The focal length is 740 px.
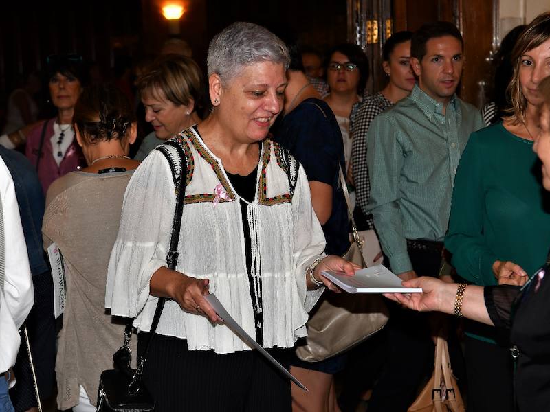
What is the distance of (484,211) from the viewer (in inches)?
113

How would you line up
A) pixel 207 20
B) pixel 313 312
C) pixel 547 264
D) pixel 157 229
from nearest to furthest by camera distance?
pixel 547 264 < pixel 157 229 < pixel 313 312 < pixel 207 20

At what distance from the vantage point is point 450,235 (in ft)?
9.75

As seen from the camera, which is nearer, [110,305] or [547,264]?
[547,264]

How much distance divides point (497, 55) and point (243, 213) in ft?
8.92

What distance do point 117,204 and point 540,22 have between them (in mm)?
1858

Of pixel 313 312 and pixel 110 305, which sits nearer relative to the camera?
pixel 110 305

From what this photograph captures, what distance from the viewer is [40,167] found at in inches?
205

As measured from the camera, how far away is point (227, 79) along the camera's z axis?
8.26 feet

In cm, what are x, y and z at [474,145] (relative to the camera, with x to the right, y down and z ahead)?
(77, -23, 285)

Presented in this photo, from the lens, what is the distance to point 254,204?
253cm

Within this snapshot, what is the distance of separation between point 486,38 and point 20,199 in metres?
3.64

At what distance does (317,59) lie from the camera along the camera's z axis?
888 cm

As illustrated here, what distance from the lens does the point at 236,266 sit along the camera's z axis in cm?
249

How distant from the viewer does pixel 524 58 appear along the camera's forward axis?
284 cm

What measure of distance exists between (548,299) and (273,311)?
3.19 feet

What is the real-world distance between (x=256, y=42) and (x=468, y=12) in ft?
11.6

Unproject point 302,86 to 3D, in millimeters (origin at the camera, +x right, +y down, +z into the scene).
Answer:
(134, -573, 3552)

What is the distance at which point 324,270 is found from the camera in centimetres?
258

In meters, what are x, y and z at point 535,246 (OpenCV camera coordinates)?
(0.94, 0.15, 2.66)

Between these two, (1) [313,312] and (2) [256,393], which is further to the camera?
(1) [313,312]

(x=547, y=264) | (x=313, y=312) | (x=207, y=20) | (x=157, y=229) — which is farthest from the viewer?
(x=207, y=20)

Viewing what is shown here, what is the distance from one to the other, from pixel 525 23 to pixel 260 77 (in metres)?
3.59
